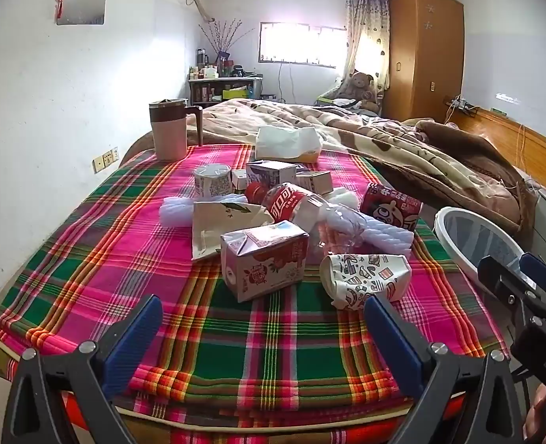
(1) Tell me how far it is between point (220, 381) and the crushed patterned paper cup near (367, 275). Report lengths in centimetres. Just the number.
Solution: 15.1
(2) How far does the red label near (298, 206) lie from the point of view of this shot in centimetres? Just the number.
Solution: 25.3
(3) Which is the far one, the tissue box near (290, 145) or the red can near (390, 206)?
Solution: tissue box
(4) i need the depth for the pink milk carton near (264, 260)
Report lengths in centimetres. Just the number.
Solution: 19.6
(5) Can you tell how far the crushed patterned paper cup near (367, 275) is from the camera in centimetres? Just the number.
Solution: 20.6
(6) whether the plaid cloth near (227, 329) is farther from the viewer than point (109, 78)
Yes or no?
Solution: No
(7) Tell me which of the foil-lidded cup near (213, 181) and point (220, 381) is more distant from the lens.
Solution: foil-lidded cup near (213, 181)
